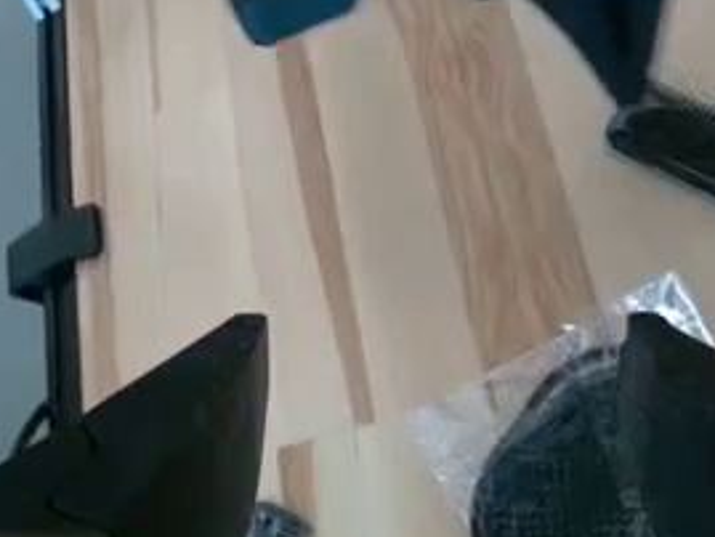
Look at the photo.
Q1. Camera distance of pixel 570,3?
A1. 22.8 cm

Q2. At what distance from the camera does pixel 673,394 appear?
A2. 8.9 cm

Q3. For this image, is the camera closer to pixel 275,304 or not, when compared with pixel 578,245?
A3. Nope

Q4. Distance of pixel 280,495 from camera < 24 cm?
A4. Nope

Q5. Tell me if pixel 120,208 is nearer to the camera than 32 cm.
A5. Nope

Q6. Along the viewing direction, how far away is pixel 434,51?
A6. 34.6 cm

